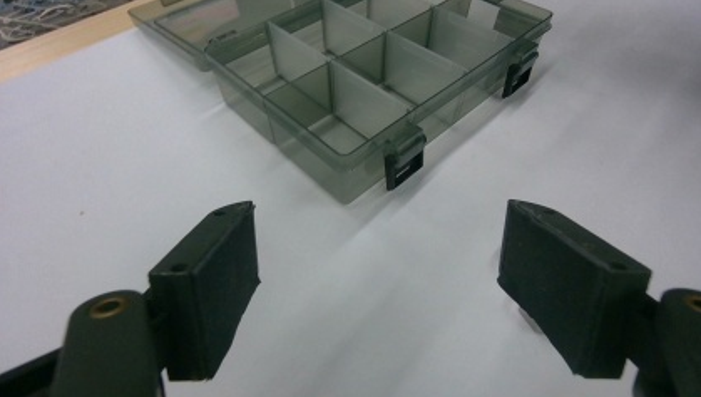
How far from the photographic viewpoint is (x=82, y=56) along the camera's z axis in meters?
0.290

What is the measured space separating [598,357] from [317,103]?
194mm

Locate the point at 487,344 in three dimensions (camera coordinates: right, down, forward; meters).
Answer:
(0.060, 0.063, 0.157)

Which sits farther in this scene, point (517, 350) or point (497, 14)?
point (497, 14)

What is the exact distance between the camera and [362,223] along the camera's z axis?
0.638 ft

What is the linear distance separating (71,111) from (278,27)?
0.157m

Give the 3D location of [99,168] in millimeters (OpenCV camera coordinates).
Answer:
(-152, -18, 219)

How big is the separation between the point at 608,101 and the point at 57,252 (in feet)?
1.163

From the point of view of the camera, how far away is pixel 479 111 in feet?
0.816

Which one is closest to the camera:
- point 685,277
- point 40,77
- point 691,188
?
point 685,277

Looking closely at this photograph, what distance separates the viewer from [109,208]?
20.1 centimetres

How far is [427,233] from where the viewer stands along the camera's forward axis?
191mm

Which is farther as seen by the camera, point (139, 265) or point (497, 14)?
point (497, 14)

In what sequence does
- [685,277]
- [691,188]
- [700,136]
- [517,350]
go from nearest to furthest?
[517,350] < [685,277] < [691,188] < [700,136]

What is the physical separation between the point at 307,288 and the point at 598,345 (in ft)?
0.408

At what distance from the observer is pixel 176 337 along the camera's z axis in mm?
68

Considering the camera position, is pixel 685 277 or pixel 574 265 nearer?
pixel 574 265

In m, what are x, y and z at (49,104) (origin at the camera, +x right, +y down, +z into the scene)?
(-0.212, -0.066, 0.254)

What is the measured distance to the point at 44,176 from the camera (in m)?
0.215

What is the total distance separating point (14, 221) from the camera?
195mm

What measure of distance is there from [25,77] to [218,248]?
1.018ft

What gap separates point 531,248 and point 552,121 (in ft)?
0.626

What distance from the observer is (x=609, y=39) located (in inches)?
12.00
